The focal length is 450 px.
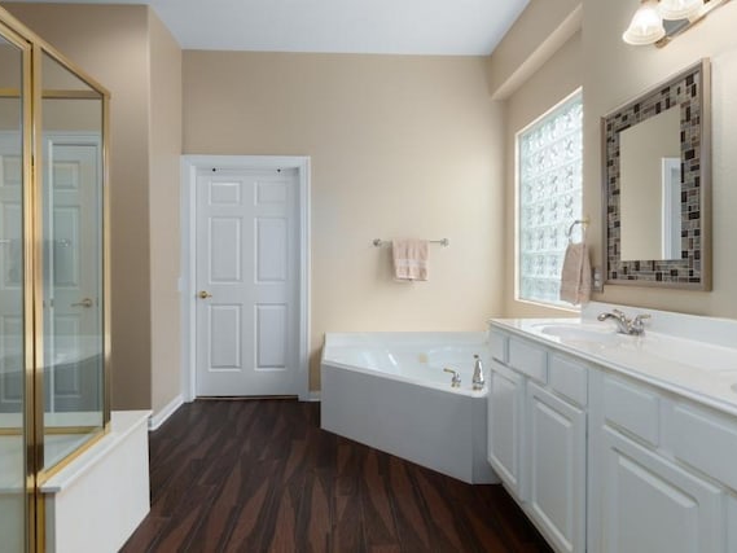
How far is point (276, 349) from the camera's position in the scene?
148 inches

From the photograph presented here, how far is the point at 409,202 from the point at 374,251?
1.66 feet

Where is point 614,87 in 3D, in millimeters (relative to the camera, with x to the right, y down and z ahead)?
(1114, -858, 2056)

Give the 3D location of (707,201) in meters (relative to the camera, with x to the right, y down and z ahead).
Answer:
(1.15, -0.26, 1.55)

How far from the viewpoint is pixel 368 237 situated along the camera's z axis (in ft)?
12.3

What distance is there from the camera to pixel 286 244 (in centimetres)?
377

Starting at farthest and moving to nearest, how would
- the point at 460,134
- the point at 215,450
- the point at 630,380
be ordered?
the point at 460,134 > the point at 215,450 > the point at 630,380

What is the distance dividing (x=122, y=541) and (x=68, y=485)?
53 centimetres

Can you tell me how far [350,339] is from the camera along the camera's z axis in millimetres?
3667

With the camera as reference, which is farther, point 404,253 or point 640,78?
point 404,253

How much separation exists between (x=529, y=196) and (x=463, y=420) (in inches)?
77.9

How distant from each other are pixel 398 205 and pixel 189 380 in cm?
225

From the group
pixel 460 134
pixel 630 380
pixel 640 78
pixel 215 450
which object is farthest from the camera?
pixel 460 134

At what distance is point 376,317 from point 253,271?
3.63 feet

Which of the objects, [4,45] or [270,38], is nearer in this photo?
[4,45]

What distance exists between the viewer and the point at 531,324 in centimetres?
209

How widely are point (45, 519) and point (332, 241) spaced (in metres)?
2.67

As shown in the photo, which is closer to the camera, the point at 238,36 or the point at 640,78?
the point at 640,78

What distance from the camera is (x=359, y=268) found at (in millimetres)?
3741

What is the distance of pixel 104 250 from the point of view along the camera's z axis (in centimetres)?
183

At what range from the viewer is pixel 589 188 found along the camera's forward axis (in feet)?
7.47

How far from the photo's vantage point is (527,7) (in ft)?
9.93

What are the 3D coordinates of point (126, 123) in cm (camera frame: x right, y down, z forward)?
(-162, -102, 295)
